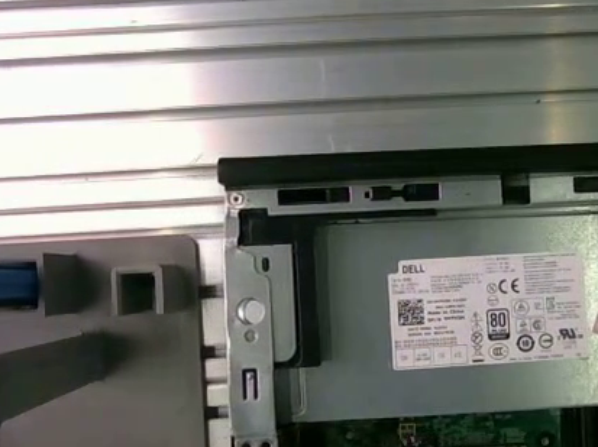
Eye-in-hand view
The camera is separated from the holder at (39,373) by 30.0 centimeters.
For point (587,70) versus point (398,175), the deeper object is point (587,70).
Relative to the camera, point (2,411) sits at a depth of 26.0 centimeters.
